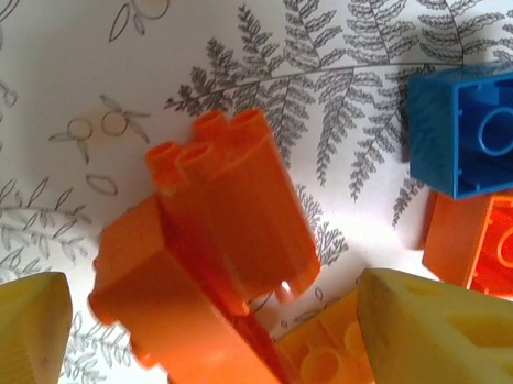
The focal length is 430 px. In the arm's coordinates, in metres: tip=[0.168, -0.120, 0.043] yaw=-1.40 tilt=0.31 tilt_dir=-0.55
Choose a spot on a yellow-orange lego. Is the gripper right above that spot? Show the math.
Yellow-orange lego: pixel (324, 352)
Spot straight below the gripper: (214, 289)
Offset right in the picture ~ 0.042 m
Offset up in the picture ~ -0.048 m
Picture right, in the arm's axes = (cos(yaw), sin(yaw)) = (cos(-1.40), sin(-1.40)) = (0.170, -0.985)
Picture up, in the arm's axes = (-sin(yaw), cos(yaw)) = (0.985, 0.170)
Move = offset right * picture right + offset up * picture up = 0.042 * (0.170, -0.985) + (-0.048) * (0.985, 0.170) = (-0.040, -0.050) m
New position = tip + move = (0.168, -0.120) + (-0.040, -0.050) = (0.128, -0.170) m
Length of the move = sqrt((-0.040)**2 + (-0.050)**2) = 0.064 m
Lined up (within 0.02 m)? 0.064 >= 0.02, so no
